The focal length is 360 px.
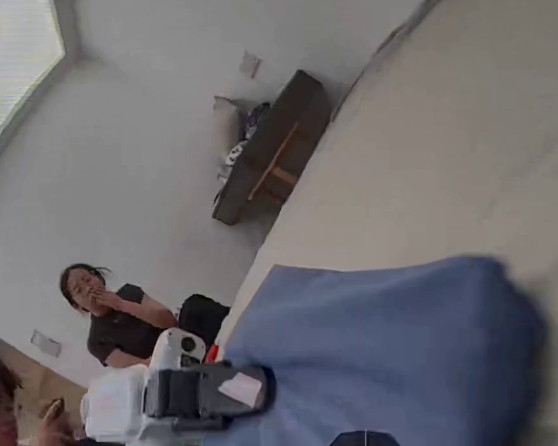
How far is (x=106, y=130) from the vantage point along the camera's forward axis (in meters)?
2.277

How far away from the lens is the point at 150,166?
7.662 ft

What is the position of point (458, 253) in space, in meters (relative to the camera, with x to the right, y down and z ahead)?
(0.126, 0.019, 0.232)

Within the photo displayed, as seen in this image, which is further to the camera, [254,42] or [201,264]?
[201,264]

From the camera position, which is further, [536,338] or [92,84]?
[92,84]

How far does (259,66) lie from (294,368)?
192.2 cm

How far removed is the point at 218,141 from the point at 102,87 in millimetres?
1032

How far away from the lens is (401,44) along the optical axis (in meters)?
0.997

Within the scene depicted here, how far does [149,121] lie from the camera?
235.2 cm

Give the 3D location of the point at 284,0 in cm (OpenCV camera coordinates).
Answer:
(-2.8, -98.6, 144.0)

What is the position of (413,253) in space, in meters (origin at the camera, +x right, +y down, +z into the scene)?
(0.114, 0.025, 0.293)

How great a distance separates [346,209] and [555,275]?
409 millimetres

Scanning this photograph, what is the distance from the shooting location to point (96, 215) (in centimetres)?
220.7

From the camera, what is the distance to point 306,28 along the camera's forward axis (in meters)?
1.526

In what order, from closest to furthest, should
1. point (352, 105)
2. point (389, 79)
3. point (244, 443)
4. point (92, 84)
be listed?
point (244, 443), point (389, 79), point (352, 105), point (92, 84)

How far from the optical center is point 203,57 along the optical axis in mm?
2009

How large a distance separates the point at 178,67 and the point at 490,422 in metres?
2.450

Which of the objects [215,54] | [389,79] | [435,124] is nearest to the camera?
[435,124]

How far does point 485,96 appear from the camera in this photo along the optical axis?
0.322 metres

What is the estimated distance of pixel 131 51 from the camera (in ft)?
7.287

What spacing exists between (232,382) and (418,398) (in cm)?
14.8

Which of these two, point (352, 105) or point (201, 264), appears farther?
point (201, 264)

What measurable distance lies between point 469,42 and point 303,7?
3.907 ft
